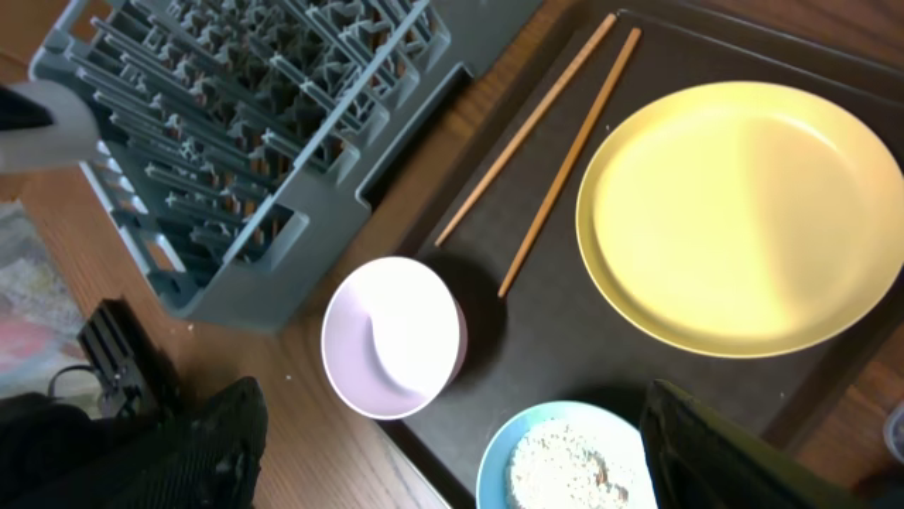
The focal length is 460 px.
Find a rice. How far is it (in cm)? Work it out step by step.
Location: (562, 475)
Edge pixels: (509, 464), (617, 464)
Size in the image = 617 - 509 = 108 px
Physical size ≈ 7.1 cm
Depth = focal length · physical size / size in the image = 460 · 7.1 / 108 = 30.2 cm
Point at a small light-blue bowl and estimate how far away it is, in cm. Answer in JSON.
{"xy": [588, 416], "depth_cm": 28.9}
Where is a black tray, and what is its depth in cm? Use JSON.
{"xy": [557, 348], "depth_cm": 33.5}
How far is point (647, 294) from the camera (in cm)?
31.5
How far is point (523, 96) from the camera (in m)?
0.39
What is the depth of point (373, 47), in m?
0.47
